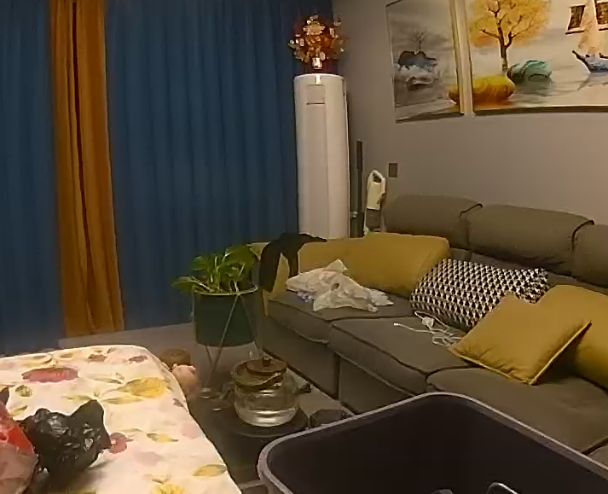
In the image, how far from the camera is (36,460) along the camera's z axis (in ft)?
1.147

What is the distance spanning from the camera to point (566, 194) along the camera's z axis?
224.8 cm

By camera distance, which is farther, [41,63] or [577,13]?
[41,63]

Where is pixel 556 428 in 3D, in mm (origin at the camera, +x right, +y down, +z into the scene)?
(724, 453, 1288)

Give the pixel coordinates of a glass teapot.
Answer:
(264, 392)

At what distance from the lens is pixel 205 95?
10.984 ft

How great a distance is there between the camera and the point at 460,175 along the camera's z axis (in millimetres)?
2885

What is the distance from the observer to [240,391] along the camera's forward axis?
105.9 cm

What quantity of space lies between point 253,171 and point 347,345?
5.727ft

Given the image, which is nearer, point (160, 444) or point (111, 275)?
point (160, 444)

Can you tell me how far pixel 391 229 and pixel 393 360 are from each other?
1.421 metres

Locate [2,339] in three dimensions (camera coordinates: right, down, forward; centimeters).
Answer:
(-182.7, 51.2, 280.0)

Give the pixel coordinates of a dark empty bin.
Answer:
(448, 481)

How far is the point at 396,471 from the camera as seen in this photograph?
0.427 m

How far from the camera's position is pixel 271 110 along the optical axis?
3.564 metres

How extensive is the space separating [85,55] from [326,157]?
1654 mm

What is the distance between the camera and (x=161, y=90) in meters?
3.212

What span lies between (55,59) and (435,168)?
2370mm

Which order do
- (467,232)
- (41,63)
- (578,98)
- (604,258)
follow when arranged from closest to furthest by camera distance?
(604,258) → (578,98) → (467,232) → (41,63)
